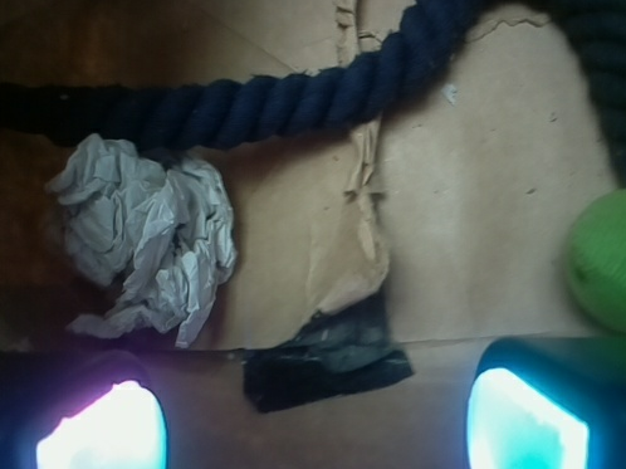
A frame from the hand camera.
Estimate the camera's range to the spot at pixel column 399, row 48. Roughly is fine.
The spot at pixel column 399, row 48 sits about 11 centimeters away.

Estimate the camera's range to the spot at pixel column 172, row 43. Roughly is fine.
The spot at pixel column 172, row 43 sits about 13 centimeters away.

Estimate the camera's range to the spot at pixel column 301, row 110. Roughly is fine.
The spot at pixel column 301, row 110 sits about 11 centimeters away.

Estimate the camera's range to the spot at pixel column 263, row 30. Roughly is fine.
The spot at pixel column 263, row 30 sits about 13 centimeters away.

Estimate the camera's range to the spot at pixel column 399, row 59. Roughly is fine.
The spot at pixel column 399, row 59 sits about 11 centimeters away.

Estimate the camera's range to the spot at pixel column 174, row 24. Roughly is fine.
The spot at pixel column 174, row 24 sits about 13 centimeters away.

